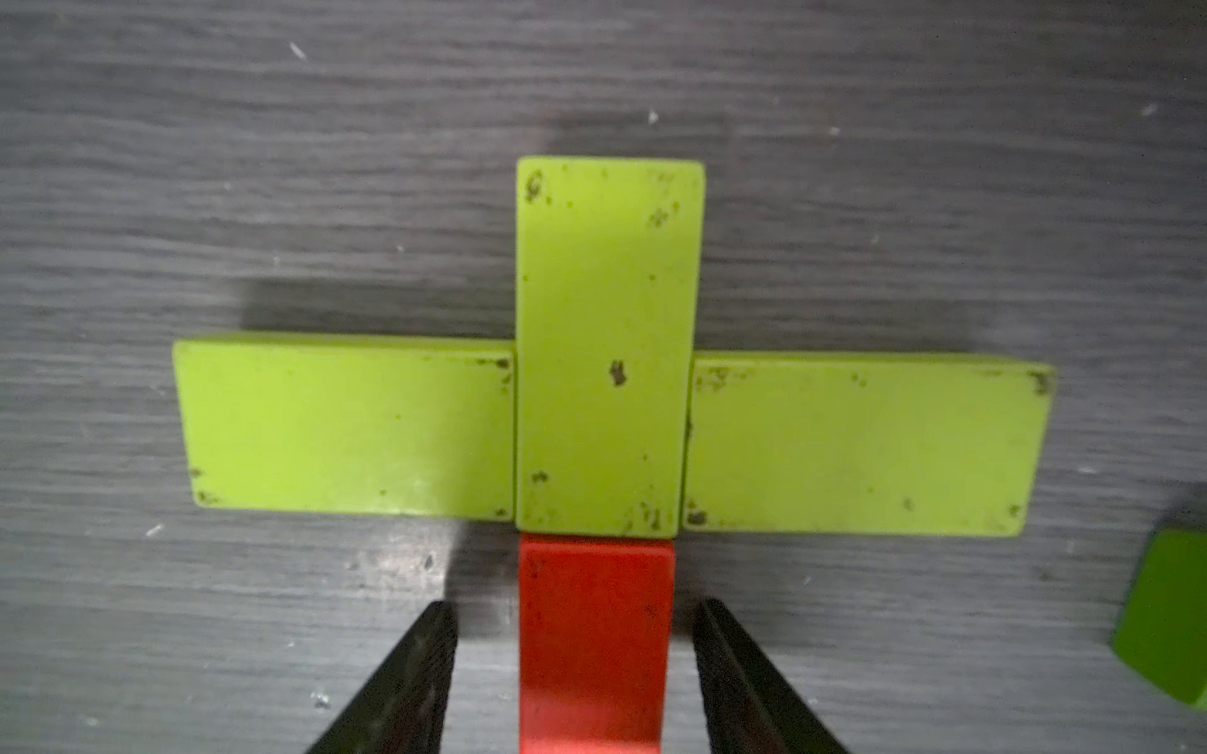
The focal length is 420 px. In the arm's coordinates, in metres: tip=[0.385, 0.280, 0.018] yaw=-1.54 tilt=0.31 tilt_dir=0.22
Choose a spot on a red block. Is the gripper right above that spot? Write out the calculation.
Red block: at (595, 639)
Going straight down, the gripper lands at: (584, 620)
Offset right in the image ≈ 0.003 m
Offset up in the image ≈ 0.009 m (measured parallel to the ground, though from here the point appears below the landing spot)
Image right, in the arm's axes = (cos(yaw), sin(yaw)) = (cos(-1.54), sin(-1.54)) = (0.031, -1.000)
Image up, in the arm's axes = (-sin(yaw), cos(yaw)) = (1.000, 0.031)
Move = offset right × image right + offset up × image up = 0.003 × (0.031, -1.000) + 0.009 × (1.000, 0.031) = (0.009, -0.003) m
New position = tip + move = (0.385, 0.280) + (0.009, -0.003) = (0.394, 0.277) m
Length of the move = √(0.009² + (-0.003)²) = 0.009 m
Lined up (within 0.02 m)? 0.009 < 0.02, so yes
